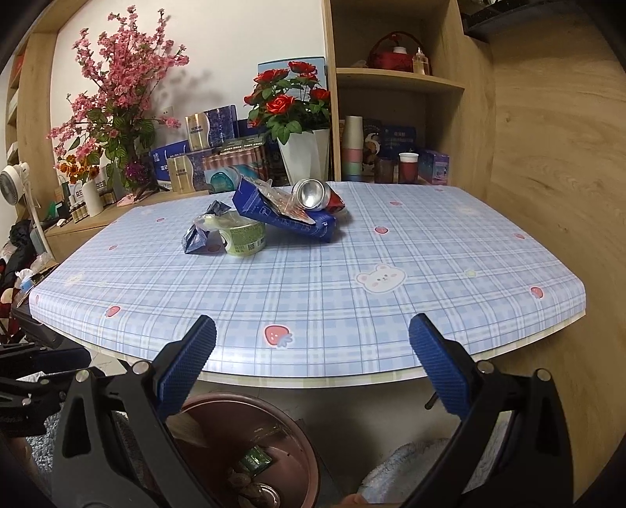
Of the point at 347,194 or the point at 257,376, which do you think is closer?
the point at 257,376

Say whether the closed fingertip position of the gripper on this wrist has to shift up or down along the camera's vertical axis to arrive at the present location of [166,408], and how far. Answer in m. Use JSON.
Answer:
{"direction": "down", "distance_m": 0.017}

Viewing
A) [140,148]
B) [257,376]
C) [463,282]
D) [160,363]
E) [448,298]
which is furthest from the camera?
[140,148]

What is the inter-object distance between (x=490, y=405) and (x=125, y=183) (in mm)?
1398

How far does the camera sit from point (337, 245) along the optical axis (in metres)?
0.383

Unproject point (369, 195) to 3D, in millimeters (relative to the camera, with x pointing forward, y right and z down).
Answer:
(596, 144, -140)

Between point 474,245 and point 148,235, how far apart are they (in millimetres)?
693

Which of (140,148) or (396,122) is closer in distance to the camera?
(396,122)

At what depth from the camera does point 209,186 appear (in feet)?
2.413

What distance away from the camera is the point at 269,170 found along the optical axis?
81.7cm

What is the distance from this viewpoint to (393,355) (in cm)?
20.6

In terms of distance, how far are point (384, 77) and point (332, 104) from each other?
0.193 metres

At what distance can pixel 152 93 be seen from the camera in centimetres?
83.9

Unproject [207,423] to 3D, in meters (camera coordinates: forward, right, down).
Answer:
(0.321, -0.191, 0.311)

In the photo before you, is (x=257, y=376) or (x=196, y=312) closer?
(x=257, y=376)

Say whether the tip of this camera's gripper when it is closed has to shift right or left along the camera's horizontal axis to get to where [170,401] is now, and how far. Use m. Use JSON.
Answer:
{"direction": "left", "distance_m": 0.050}

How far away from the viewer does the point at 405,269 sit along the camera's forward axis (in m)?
0.314

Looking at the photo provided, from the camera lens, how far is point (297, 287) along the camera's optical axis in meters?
0.297

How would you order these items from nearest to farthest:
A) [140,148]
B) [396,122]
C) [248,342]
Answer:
[248,342], [396,122], [140,148]

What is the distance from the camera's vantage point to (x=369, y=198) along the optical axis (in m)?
0.576

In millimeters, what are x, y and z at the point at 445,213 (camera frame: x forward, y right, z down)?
(481, 297, -84)

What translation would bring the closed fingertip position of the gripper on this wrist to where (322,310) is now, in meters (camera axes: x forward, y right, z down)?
(0.130, 0.009, 0.030)

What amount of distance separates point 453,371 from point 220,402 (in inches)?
14.55

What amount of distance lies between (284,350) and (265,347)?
0.020m

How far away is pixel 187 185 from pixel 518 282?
1090 millimetres

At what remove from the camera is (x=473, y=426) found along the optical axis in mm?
40

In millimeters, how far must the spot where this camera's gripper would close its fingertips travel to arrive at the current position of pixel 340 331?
113
